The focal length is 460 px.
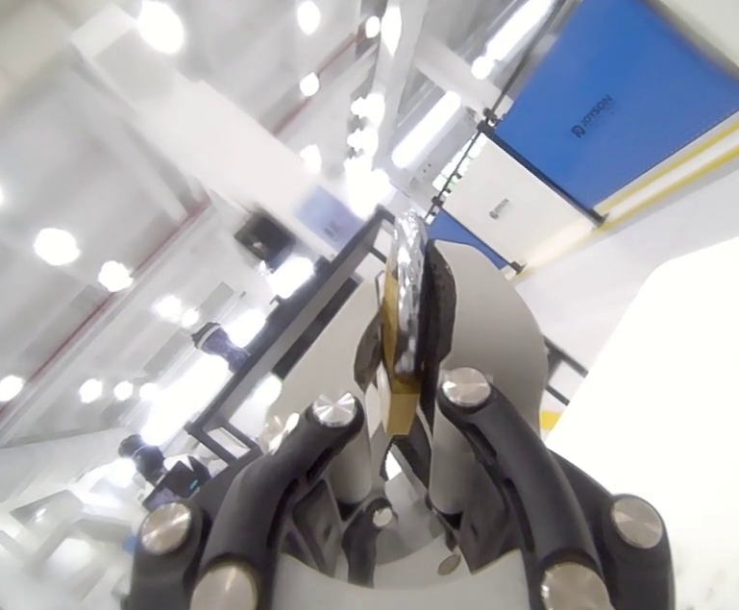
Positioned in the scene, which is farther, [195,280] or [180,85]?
[195,280]

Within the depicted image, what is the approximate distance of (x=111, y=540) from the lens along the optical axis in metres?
6.397

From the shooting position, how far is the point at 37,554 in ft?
19.313

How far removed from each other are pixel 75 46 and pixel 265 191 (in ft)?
5.162

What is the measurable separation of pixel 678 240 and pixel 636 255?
32.1 centimetres

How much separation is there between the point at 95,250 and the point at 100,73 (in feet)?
8.631

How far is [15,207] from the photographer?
13.957 ft

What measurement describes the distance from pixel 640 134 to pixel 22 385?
7.104 meters

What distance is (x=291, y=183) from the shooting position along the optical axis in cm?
375.9

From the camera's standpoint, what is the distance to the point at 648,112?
233.9cm

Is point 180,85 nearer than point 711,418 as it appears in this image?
No

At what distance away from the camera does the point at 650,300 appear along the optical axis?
0.601 m

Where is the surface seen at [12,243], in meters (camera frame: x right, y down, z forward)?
(-3.320, -0.572, 4.482)

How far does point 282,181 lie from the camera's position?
3.754m

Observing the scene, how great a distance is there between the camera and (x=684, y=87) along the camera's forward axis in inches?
82.63

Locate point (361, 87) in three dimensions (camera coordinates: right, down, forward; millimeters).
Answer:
(-128, -3184, 6700)

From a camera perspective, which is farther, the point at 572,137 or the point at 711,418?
the point at 572,137
